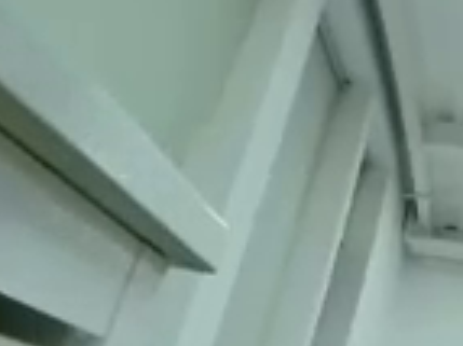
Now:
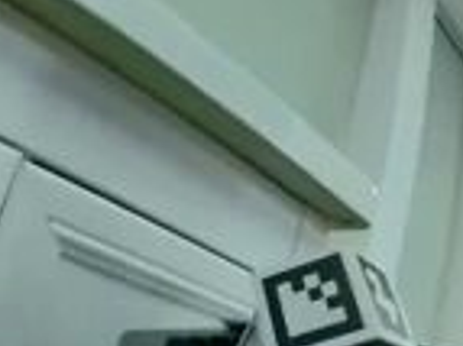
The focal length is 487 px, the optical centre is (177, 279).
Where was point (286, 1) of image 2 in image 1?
out of view
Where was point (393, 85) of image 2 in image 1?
[261, 90]
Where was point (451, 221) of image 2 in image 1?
[294, 229]
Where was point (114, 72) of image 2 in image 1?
out of view
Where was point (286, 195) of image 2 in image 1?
[120, 232]
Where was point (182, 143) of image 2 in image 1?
out of view
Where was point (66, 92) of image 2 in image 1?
out of view
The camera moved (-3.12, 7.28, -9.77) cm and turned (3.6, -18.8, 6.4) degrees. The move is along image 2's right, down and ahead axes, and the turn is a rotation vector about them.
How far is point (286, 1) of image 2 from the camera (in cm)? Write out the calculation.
Match in image 1: out of view, so can't triangulate
Depth by eye: about 149.7 cm
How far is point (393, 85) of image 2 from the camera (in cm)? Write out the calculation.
Match in image 1: (261, 90)
Lens distortion: too large to triangulate
Depth by eye: about 163.3 cm
